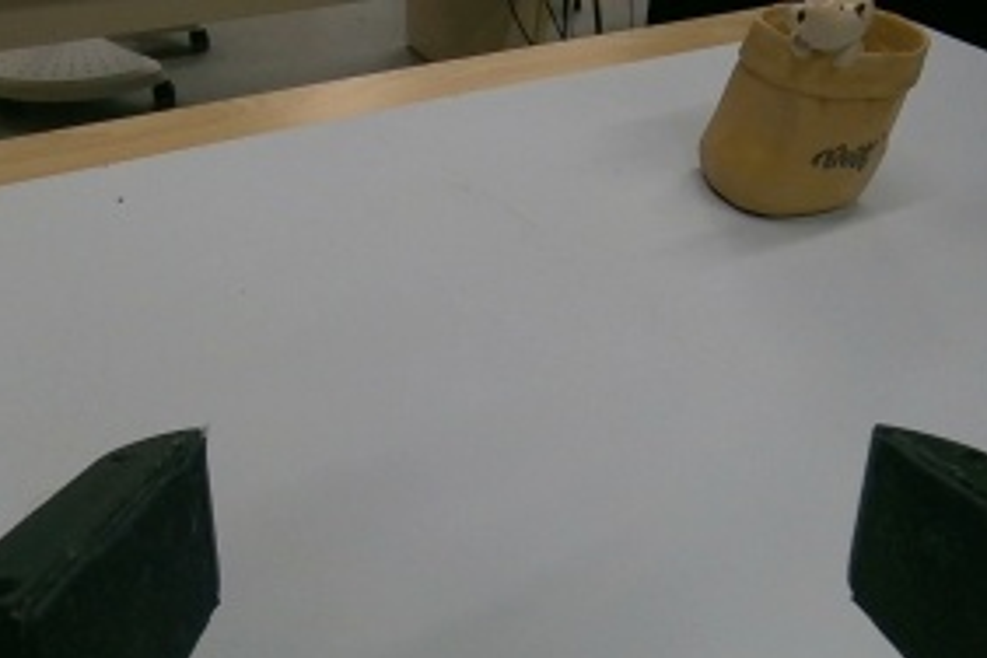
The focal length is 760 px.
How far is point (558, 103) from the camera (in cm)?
45.3
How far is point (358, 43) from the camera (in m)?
2.105
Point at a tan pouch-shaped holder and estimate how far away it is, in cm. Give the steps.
Pixel: (806, 113)
Endpoints: (733, 73), (886, 142)
Size in pixels = sqrt((886 - 733)^2 + (142 - 73)^2) = 168 px
Physical size: about 7.7 cm
Depth = focal length * physical size / size in pixels = 760 * 7.7 / 168 = 34.8 cm
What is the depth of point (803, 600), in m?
0.220
